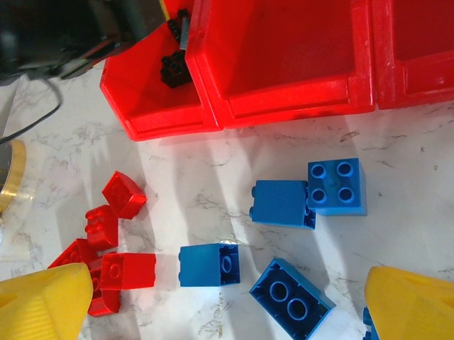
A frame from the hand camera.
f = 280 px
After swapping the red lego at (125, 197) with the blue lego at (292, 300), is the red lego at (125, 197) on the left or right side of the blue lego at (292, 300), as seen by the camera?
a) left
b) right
b)
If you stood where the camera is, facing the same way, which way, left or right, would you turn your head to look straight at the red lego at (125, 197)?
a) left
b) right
a)
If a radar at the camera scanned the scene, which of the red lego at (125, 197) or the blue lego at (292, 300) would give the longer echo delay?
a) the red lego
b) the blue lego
a)
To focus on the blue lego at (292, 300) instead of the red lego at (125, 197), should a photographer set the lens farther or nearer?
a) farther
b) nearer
b)
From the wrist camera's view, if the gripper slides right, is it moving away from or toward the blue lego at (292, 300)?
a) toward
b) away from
a)
